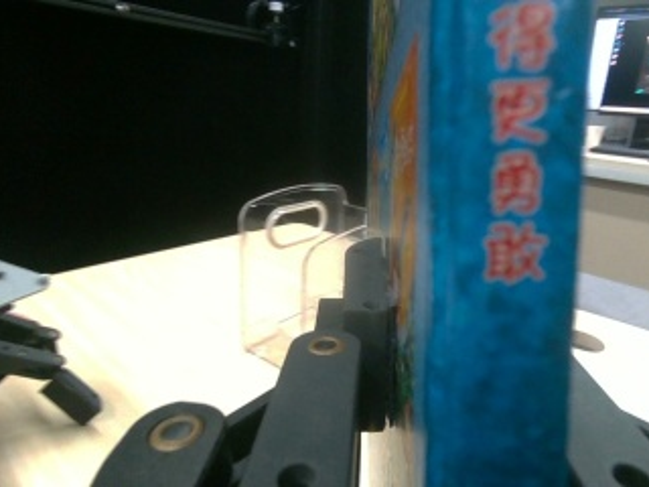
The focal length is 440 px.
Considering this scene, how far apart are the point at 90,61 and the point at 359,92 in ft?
2.844

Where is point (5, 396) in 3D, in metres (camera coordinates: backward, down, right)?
(-0.364, 0.120, -0.249)

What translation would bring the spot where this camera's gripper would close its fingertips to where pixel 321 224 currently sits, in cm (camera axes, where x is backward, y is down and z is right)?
(-34.7, -2.6, -2.0)

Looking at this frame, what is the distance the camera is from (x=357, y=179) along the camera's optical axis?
1714 millimetres

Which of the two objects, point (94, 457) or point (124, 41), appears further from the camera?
point (124, 41)

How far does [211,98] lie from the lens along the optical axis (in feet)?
4.660

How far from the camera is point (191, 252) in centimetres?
66.6

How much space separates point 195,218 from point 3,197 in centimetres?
50.5

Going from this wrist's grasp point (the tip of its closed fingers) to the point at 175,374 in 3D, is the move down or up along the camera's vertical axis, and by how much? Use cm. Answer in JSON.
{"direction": "down", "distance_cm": 10.8}

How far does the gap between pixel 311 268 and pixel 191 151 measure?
115.1 centimetres

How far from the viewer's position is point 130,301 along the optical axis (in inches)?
20.48

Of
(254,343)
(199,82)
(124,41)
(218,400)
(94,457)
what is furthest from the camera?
(199,82)

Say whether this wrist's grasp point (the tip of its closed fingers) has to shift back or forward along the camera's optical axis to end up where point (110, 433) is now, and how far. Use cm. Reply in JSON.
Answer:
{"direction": "forward", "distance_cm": 21.9}

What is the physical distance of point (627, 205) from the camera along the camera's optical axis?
4.288 ft

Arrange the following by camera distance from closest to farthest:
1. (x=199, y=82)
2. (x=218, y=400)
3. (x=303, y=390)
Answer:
(x=303, y=390) → (x=218, y=400) → (x=199, y=82)

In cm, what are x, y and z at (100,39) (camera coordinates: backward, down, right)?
(-116.4, -51.9, -56.7)

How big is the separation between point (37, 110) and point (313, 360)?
1.258 meters

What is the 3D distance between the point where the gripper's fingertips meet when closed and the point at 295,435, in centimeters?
6.4

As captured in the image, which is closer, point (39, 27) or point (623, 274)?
point (39, 27)

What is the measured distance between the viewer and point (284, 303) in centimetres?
44.6

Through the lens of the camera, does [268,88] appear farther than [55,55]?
Yes

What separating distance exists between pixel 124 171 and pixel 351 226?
991mm

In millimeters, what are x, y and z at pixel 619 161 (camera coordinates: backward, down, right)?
(-1296, -256, 919)

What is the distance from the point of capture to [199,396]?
14.57 inches

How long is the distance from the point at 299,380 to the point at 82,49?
1324 mm

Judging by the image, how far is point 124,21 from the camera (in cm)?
120.0

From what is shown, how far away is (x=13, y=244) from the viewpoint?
42.83 inches
